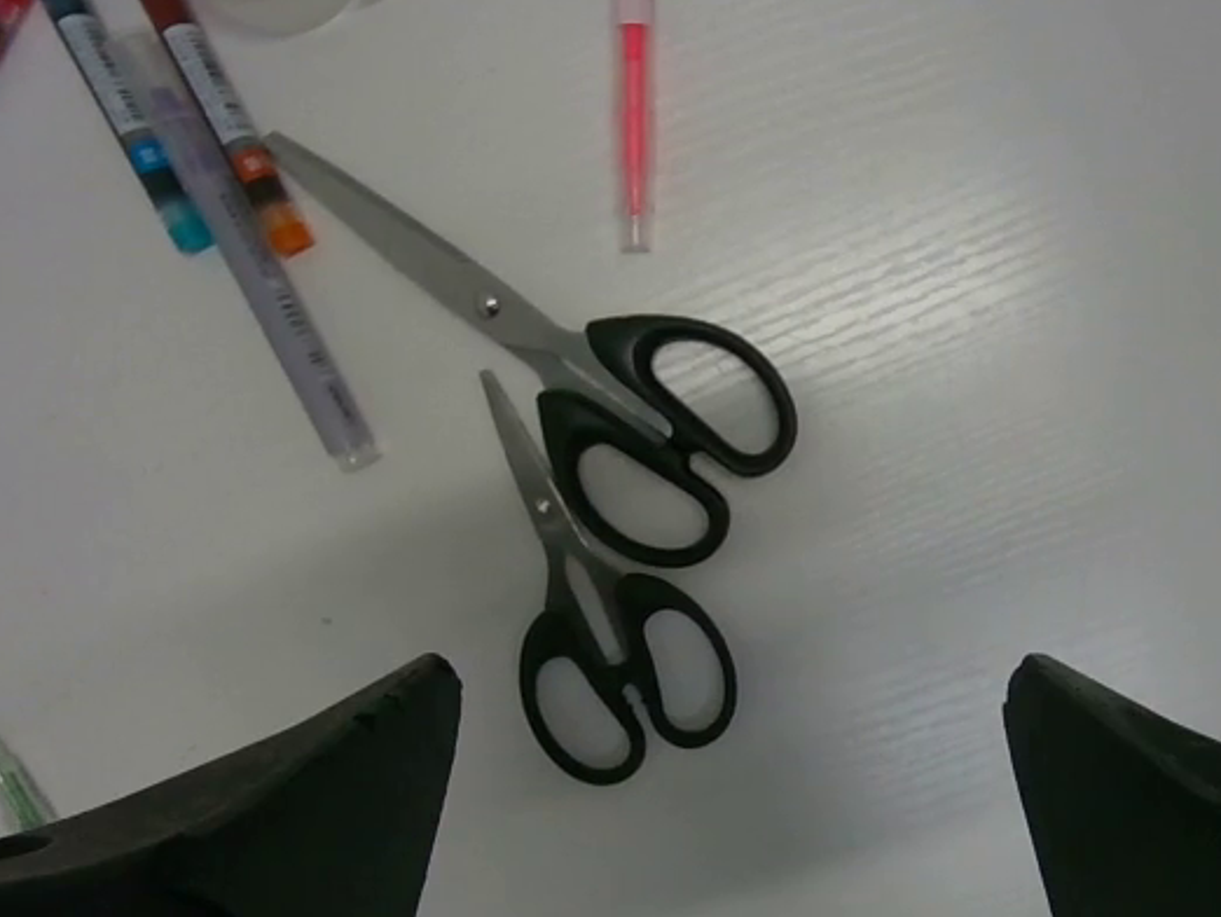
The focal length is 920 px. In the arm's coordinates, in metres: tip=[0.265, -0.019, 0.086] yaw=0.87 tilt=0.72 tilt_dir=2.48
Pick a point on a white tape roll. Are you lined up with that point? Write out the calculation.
White tape roll: at (291, 1)
Going straight down, the gripper lands at: (744, 576)
Gap right in the image ≈ -0.112 m
Gap up in the image ≈ 0.147 m
Image right, in the arm's axes = (cos(yaw), sin(yaw)) = (cos(0.87), sin(0.87)) = (0.645, 0.764)
Image up, in the arm's axes = (-sin(yaw), cos(yaw)) = (-0.764, 0.645)
Move = gap right × image right + gap up × image up = -0.112 × (0.645, 0.764) + 0.147 × (-0.764, 0.645) = (-0.185, 0.009) m
Target = tip + move = (0.265, -0.019) + (-0.185, 0.009) = (0.080, -0.010) m
Length of the move = √((-0.185)² + 0.009²) = 0.185 m
Lined up (within 0.02 m)? 0.185 ≥ 0.02, so no
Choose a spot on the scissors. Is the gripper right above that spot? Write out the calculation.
Scissors: at (644, 422)
Going straight down, the gripper lands at: (744, 576)
Gap right in the image ≈ -0.026 m
Gap up in the image ≈ 0.042 m
Image right, in the arm's axes = (cos(yaw), sin(yaw)) = (cos(0.87), sin(0.87)) = (0.645, 0.764)
Image up, in the arm's axes = (-sin(yaw), cos(yaw)) = (-0.764, 0.645)
Move = gap right × image right + gap up × image up = -0.026 × (0.645, 0.764) + 0.042 × (-0.764, 0.645) = (-0.049, 0.007) m
Target = tip + move = (0.265, -0.019) + (-0.049, 0.007) = (0.216, -0.012) m
Length of the move = √((-0.049)² + 0.007²) = 0.049 m
Lined up (within 0.02 m)? 0.049 ≥ 0.02, so no
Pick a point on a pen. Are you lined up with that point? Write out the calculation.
Pen: at (197, 73)
Going straight down, the gripper lands at: (744, 576)
Gap right in the image ≈ -0.135 m
Gap up in the image ≈ 0.129 m
Image right, in the arm's axes = (cos(yaw), sin(yaw)) = (cos(0.87), sin(0.87)) = (0.645, 0.764)
Image up, in the arm's axes = (-sin(yaw), cos(yaw)) = (-0.764, 0.645)
Move = gap right × image right + gap up × image up = -0.135 × (0.645, 0.764) + 0.129 × (-0.764, 0.645) = (-0.186, -0.020) m
Target = tip + move = (0.265, -0.019) + (-0.186, -0.020) = (0.079, -0.039) m
Length of the move = √((-0.186)² + (-0.020)²) = 0.187 m
Lined up (within 0.02 m)? 0.187 ≥ 0.02, so no
